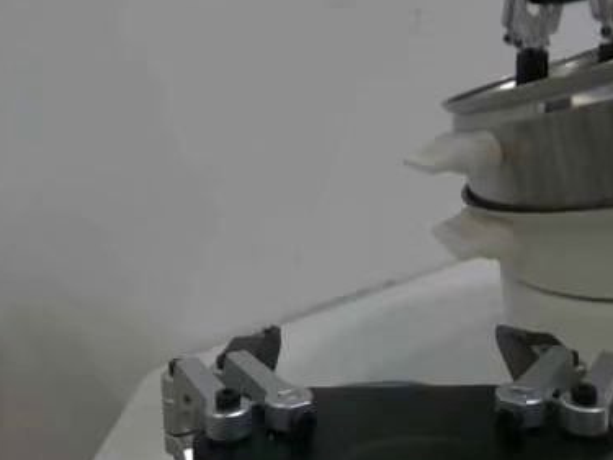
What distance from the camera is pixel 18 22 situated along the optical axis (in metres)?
0.64

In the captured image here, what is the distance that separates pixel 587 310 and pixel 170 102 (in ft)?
1.73

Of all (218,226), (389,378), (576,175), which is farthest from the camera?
(218,226)

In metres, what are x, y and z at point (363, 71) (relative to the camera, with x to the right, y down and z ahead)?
(0.072, -0.196, 0.659)

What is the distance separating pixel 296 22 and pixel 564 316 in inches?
18.89

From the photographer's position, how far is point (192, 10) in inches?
25.26

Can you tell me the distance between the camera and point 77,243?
694 mm

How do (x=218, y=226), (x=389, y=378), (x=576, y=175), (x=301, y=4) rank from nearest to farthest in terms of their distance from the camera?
(x=576, y=175), (x=389, y=378), (x=301, y=4), (x=218, y=226)

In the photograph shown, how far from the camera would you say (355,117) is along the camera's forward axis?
67.0 centimetres

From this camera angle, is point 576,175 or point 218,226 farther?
point 218,226

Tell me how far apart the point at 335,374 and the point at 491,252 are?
0.24m

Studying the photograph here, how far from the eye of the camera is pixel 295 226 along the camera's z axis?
696mm

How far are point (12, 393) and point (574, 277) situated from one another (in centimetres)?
70.8

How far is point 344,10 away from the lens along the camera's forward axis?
0.65 m

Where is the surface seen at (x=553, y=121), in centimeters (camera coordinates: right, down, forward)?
(13.3, -5.8, 27.7)

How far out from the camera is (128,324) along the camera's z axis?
0.72 m

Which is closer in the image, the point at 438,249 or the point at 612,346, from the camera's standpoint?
the point at 612,346

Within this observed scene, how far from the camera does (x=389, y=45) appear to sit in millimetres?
654

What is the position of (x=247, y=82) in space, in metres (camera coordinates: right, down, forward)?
(-0.070, -0.179, 0.660)

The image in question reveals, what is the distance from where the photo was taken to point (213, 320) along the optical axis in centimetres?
71.7

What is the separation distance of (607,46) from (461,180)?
38.3 centimetres

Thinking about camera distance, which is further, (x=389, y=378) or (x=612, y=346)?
(x=389, y=378)

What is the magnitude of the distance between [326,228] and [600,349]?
42.8 cm
